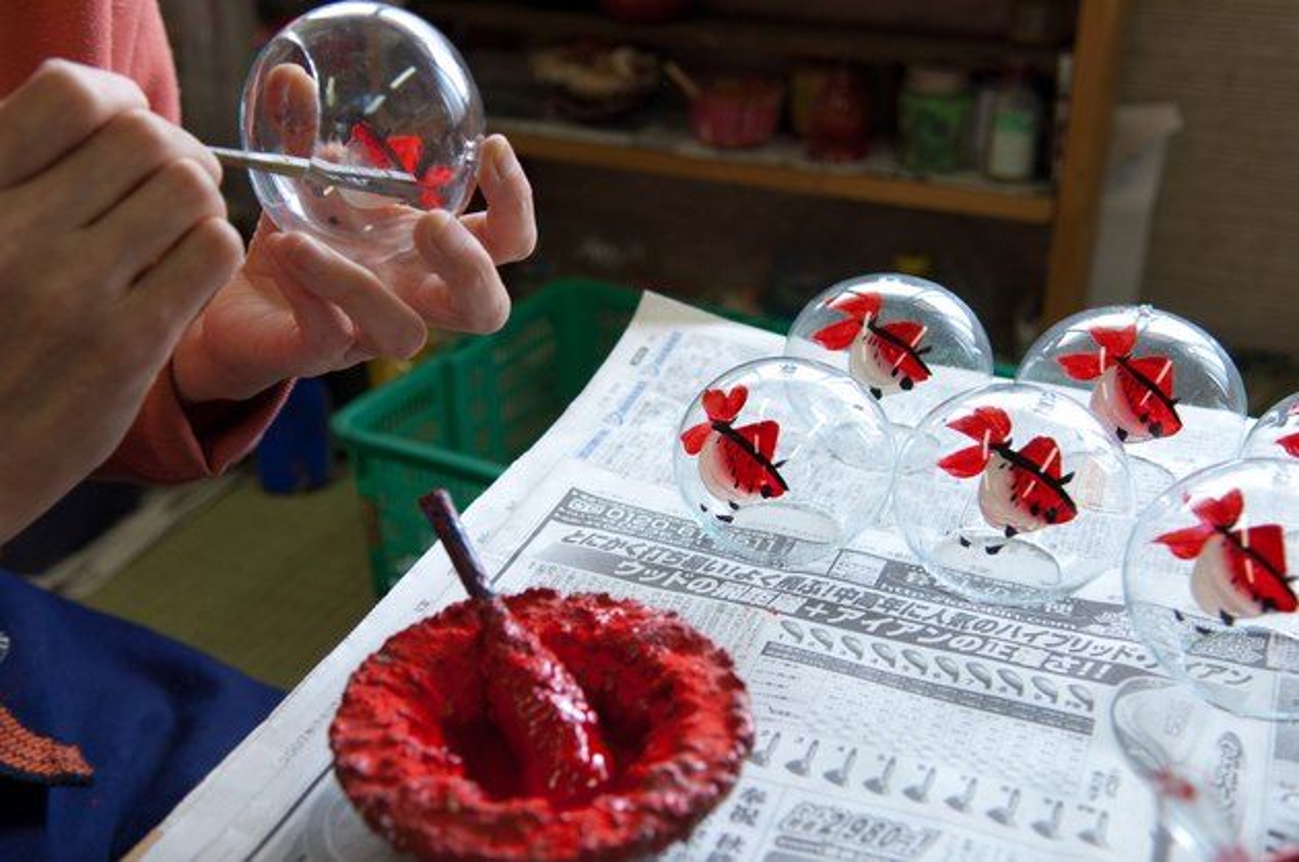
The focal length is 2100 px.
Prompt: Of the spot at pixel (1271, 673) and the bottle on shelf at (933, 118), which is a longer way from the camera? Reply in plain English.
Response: The bottle on shelf at (933, 118) lies farther out.

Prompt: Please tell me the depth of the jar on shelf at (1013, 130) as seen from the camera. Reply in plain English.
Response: Roughly 5.5 ft.

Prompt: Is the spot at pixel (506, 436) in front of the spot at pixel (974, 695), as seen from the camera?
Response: Nope

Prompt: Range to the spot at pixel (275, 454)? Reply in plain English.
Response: Maybe 6.4 ft.

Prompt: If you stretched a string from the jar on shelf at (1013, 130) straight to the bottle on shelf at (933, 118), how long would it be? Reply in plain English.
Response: About 0.2 ft, straight-line.

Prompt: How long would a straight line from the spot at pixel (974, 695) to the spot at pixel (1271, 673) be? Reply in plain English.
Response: It's about 0.5 ft.

